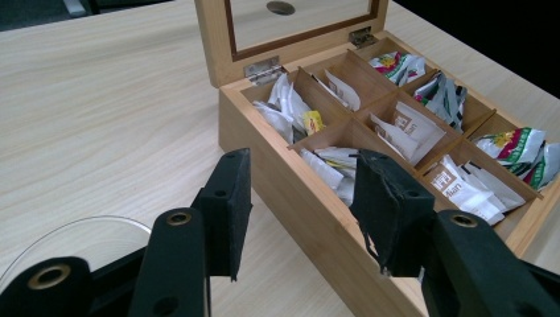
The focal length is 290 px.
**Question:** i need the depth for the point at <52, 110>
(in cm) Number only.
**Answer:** 28.4

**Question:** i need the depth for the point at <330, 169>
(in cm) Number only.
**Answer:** 20.1

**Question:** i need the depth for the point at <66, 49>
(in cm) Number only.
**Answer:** 34.0

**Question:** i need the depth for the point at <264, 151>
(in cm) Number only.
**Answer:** 21.8

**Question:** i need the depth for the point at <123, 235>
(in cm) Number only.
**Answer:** 13.9

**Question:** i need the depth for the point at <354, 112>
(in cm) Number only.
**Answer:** 24.2

